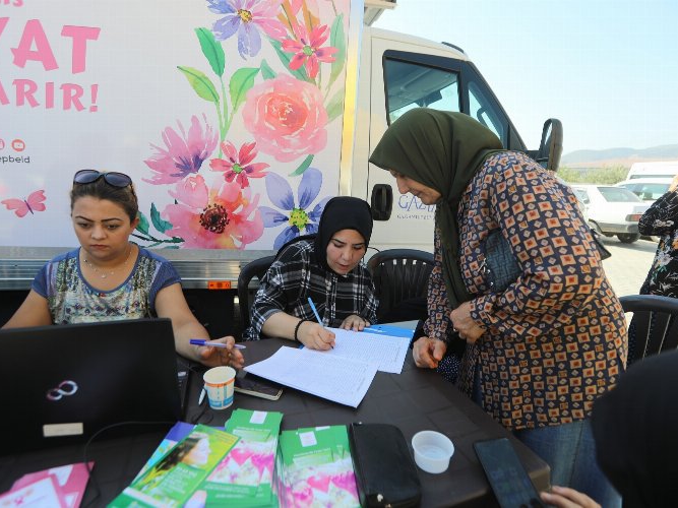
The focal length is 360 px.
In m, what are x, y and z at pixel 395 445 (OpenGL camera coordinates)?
(0.14, -0.46, -0.87)

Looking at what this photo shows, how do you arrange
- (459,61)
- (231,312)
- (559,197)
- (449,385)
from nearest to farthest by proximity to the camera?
(559,197)
(449,385)
(231,312)
(459,61)

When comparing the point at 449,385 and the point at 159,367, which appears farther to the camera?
the point at 449,385

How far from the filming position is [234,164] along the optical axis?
2034mm

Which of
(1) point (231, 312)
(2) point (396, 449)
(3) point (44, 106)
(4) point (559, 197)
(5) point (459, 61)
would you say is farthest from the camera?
(5) point (459, 61)

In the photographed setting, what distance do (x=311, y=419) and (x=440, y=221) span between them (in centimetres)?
86

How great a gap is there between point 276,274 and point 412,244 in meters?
1.35

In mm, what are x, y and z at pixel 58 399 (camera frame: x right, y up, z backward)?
(-663, -345, -829)

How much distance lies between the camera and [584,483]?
1.30m

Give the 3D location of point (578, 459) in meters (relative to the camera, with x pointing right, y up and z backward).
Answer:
(0.83, -0.71, -1.28)

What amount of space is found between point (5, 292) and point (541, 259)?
8.52ft

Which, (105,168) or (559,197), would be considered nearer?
(559,197)

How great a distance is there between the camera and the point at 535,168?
111 centimetres

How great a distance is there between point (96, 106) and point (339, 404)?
183 cm

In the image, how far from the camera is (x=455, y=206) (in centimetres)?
140

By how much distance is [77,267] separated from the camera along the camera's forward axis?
1.60 meters

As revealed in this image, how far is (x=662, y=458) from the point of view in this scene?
483mm

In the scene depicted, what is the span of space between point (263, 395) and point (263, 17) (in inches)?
75.2

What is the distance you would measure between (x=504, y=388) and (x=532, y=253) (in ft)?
1.79

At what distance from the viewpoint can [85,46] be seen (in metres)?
1.69

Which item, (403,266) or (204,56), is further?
(403,266)

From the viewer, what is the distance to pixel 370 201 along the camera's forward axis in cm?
271

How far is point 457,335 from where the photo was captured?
1.53 metres
